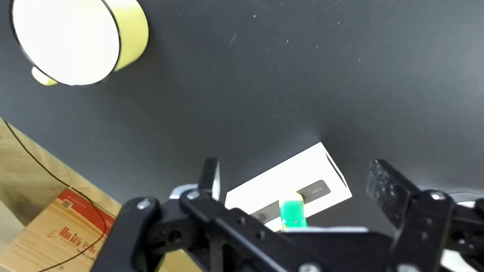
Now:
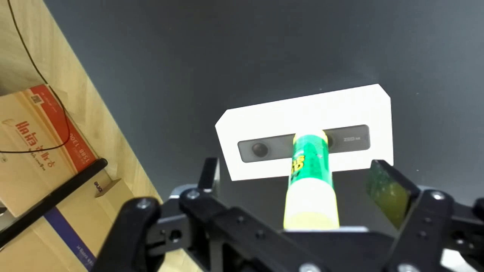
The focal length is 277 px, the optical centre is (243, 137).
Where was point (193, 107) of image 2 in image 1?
hidden
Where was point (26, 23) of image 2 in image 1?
[34, 145]
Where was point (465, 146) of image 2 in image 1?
[399, 156]
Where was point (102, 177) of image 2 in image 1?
hidden
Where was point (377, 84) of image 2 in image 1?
[320, 142]
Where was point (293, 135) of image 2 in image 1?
[278, 201]
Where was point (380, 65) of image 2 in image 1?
[315, 129]
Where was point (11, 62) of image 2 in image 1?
[33, 180]
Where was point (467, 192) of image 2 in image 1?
[418, 183]
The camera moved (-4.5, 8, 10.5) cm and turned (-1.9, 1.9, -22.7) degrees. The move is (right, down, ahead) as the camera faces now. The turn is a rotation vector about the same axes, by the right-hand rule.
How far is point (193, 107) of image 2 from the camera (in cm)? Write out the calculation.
Match in image 1: hidden, so can't triangulate
Depth ≈ 31.8 cm
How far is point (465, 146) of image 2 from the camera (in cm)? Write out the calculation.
Match in image 1: (399, 156)
Lens distortion: small
Corrected for the turn = (399, 156) rotated by (1.9, -1.9, 22.7) degrees = (369, 202)
Shift in x = 369 − 465 = -96 px
Pixels from centre = 369 − 243 = 126 px
Depth = (focal length × move right − pixels from centre × move ahead) ÷ shift = (277 × (-4.5) − 126 × 10.5) ÷ (-96) = (-1246.5 − 1323) ÷ (-96) = -2569.5 ÷ (-96) = 26.8 cm
